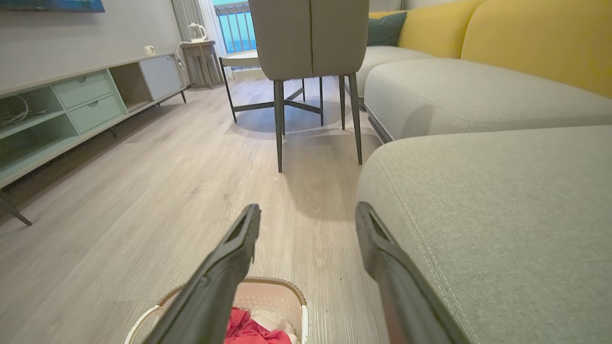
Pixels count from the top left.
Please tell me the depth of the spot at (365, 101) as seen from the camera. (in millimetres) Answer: approx. 1509 millimetres
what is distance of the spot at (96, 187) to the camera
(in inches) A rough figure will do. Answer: approx. 46 inches
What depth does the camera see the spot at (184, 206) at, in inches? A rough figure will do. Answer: approx. 37 inches
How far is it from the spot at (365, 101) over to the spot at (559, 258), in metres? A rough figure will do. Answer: approx. 1.40 metres
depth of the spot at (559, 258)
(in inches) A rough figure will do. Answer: approx. 9 inches
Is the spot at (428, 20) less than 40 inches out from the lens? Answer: nope
